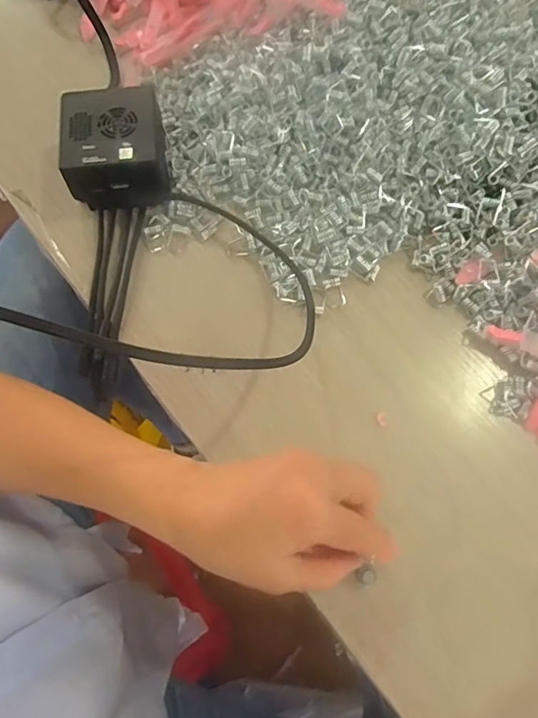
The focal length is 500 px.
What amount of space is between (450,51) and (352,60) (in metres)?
0.07

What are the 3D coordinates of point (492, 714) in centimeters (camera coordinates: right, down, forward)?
(12.8, 20.3, 28.4)

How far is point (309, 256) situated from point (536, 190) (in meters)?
0.18

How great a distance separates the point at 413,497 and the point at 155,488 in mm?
174

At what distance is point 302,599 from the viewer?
1034mm

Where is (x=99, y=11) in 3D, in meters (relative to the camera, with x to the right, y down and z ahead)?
(-0.167, -0.343, 0.489)

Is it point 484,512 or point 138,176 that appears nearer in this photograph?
point 484,512

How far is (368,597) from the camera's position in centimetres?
30.8

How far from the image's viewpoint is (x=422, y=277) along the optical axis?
384 mm

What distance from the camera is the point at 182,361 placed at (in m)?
0.20

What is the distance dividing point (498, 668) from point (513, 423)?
0.15 metres

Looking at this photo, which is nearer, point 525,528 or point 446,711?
point 446,711

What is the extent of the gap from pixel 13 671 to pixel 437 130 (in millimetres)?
450

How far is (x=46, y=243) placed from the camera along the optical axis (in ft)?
1.31

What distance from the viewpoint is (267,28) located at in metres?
0.43

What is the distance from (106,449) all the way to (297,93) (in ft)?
1.03

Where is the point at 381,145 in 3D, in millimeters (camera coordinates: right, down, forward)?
(89, -169, 394)

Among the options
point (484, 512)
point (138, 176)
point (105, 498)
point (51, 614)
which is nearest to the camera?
point (105, 498)

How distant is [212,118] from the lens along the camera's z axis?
16.28 inches

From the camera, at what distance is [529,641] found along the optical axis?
0.976ft

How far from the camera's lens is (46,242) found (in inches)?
15.73

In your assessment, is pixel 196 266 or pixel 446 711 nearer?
pixel 446 711

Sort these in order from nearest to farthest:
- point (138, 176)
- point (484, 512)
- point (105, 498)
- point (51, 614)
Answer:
point (105, 498), point (51, 614), point (484, 512), point (138, 176)
